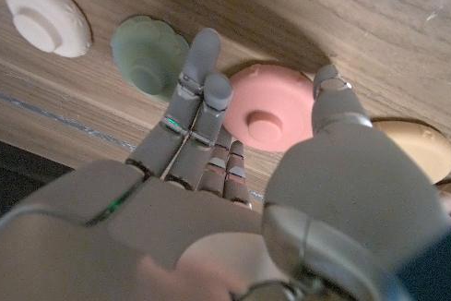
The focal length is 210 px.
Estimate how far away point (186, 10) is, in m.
0.126
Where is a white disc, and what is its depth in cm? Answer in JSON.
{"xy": [47, 15], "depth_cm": 13.4}
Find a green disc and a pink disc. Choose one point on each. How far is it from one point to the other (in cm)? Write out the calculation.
Green disc: pixel (148, 54), depth ≈ 13.4 cm
Pink disc: pixel (264, 116), depth ≈ 14.8 cm
Gap across the image ≈ 8.6 cm
Depth gap = 14.8 − 13.4 = 1.4 cm
Distance = √(gap across the image² + depth gap²) = √(8.6² + 1.4²) = 8.7 cm
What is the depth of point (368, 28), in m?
0.110
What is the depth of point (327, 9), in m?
0.107
